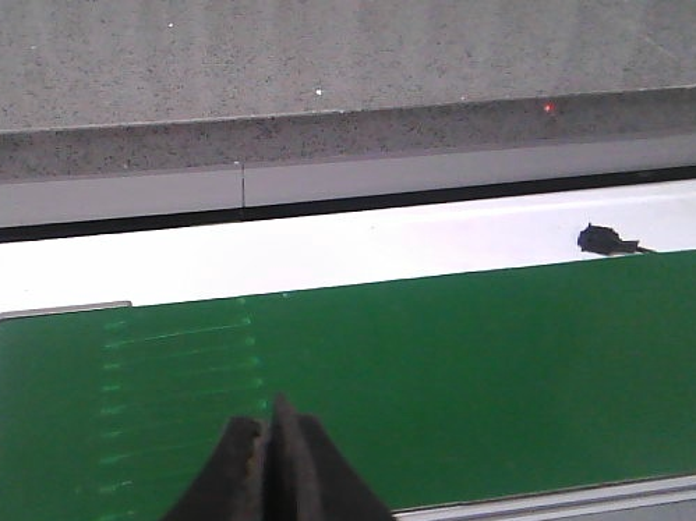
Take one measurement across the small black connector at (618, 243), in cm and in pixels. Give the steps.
True span ≈ 5.7 cm
Edge pixels: (579, 236), (651, 249)
Span in the image = √((651 − 579)² + (249 − 236)²) = 73 px
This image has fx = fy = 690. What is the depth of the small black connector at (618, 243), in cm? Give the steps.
Depth = focal length × true span / span in the image = 690 × 5.7 / 73 = 53.9 cm
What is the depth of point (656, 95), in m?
0.542
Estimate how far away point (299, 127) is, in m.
0.518
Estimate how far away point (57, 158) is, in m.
0.506
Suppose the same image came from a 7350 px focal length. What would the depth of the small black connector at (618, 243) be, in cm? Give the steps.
Depth = focal length × true span / span in the image = 7350 × 5.7 / 73 = 573.9 cm
